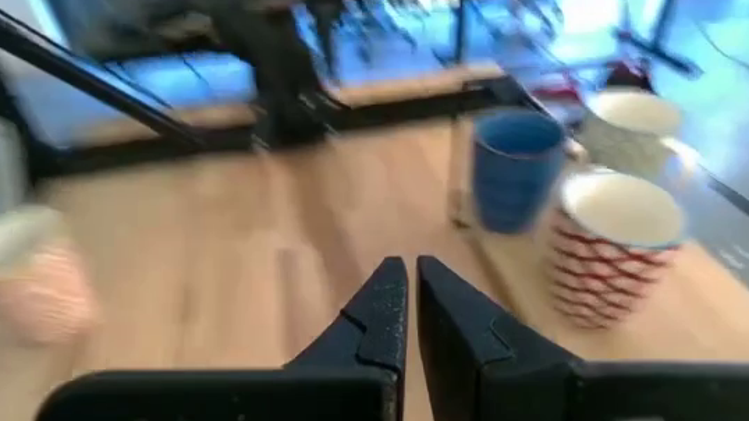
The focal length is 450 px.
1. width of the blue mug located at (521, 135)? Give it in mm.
74 millimeters
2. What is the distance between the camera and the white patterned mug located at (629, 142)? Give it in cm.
40 centimeters
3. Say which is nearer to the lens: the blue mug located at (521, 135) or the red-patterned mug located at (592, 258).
the red-patterned mug
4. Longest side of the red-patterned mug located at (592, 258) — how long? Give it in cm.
12 centimeters
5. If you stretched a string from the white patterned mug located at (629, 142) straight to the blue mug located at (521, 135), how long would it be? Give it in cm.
9 centimeters
